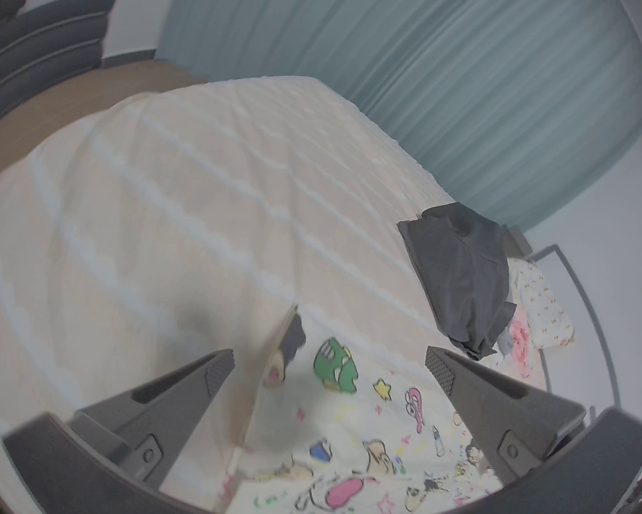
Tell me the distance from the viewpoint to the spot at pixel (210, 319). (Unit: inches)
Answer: 5.3 inches
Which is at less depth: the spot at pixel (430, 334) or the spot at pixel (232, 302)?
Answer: the spot at pixel (232, 302)
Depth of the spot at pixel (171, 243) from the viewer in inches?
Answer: 5.7 inches
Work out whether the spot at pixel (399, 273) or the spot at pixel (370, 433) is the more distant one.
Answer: the spot at pixel (399, 273)
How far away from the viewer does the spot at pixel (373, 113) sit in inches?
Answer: 41.6 inches
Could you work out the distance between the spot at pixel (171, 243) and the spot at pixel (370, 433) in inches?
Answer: 8.4 inches
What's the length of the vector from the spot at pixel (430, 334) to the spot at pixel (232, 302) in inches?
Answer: 10.6 inches
